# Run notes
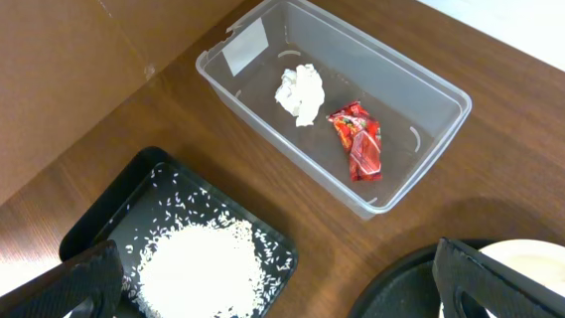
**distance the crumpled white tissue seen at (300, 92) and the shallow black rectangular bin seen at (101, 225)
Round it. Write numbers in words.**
thirty-four centimetres

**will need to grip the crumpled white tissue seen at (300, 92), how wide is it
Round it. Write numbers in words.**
eight centimetres

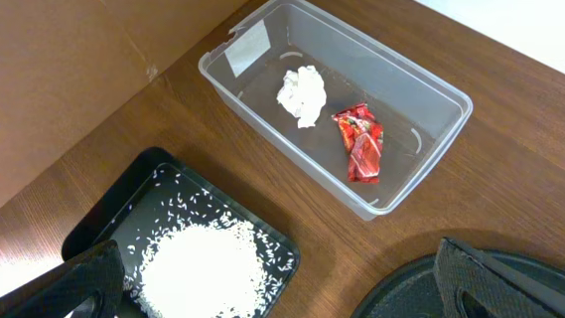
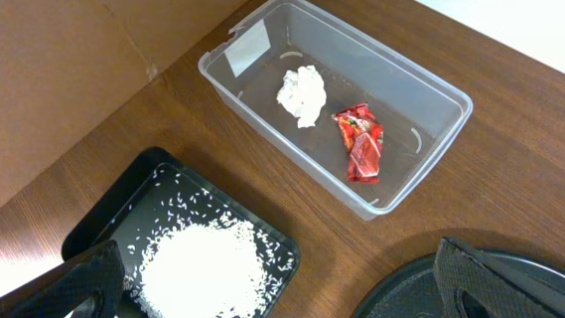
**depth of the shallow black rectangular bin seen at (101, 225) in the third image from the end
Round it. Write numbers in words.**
forty-five centimetres

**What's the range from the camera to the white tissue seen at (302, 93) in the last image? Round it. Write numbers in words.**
forty-eight centimetres

